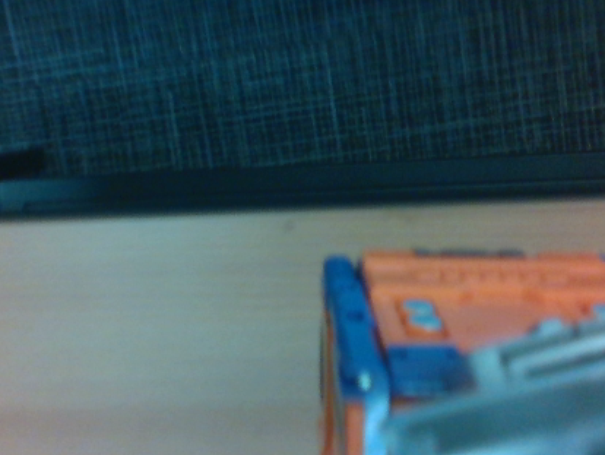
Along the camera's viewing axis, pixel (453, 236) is 30 centimetres out.
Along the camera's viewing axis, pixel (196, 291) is 31 centimetres out.
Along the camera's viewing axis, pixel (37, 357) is 32 centimetres out.
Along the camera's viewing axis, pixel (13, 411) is 32 centimetres out.
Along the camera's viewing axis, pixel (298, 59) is 72 centimetres out.
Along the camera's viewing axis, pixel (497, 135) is 73 centimetres out.
